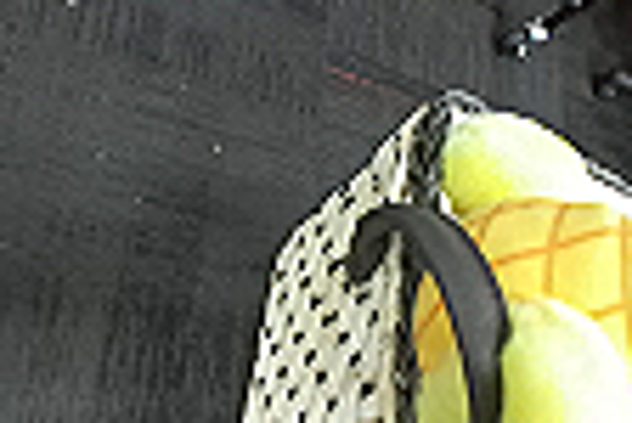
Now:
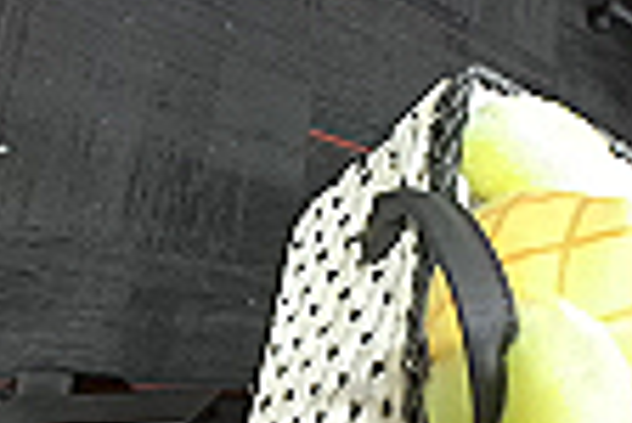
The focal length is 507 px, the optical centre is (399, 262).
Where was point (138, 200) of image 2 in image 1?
[115, 366]
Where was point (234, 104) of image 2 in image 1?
[224, 235]
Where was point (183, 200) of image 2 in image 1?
[169, 357]
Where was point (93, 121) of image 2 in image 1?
[58, 279]
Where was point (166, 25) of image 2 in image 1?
[144, 155]
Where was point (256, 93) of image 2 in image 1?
[250, 218]
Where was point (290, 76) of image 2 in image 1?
[287, 193]
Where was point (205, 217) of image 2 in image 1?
[196, 374]
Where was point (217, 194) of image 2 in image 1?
[208, 344]
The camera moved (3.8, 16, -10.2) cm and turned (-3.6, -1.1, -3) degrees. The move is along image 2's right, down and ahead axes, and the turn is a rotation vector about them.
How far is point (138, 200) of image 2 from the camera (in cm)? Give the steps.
Same point in image 1: (115, 366)
Lens distortion: small
Without the rotation = (115, 366) rotated by (3.6, 1.1, 3) degrees = (126, 318)
Shift in y = 318 - 200 = 118 px
Pixels from centre = 318 - 262 = 56 px
Depth = (focal length · move down - pixels from centre · move ahead) / shift = (507 · 16 - 56 · (-10.2)) / 118 = (8112 - (-571.2)) / 118 = 8683.2 / 118 = 73.6 cm
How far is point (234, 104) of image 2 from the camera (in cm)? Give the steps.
Same point in image 1: (224, 235)
Lens distortion: small
Without the rotation = (224, 235) rotated by (3.6, 1.1, 3) degrees = (236, 194)
Shift in y = 194 - 104 = 90 px
Pixels from centre = 194 - 262 = -68 px
Depth = (focal length · move down - pixels from centre · move ahead) / shift = (507 · 16 - (-68) · (-10.2)) / 90 = (8112 - 693.6) / 90 = 7418.4 / 90 = 82.4 cm
